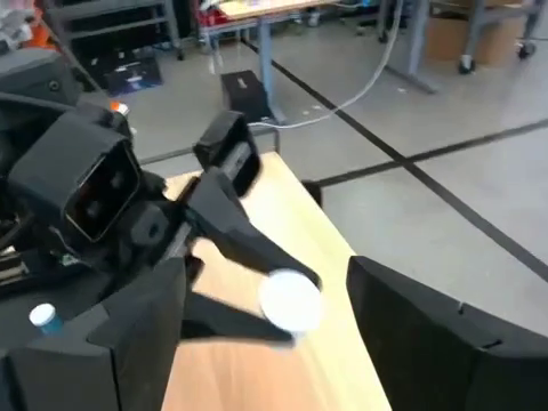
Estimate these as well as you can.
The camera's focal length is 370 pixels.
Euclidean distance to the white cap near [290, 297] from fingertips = 6.5 cm
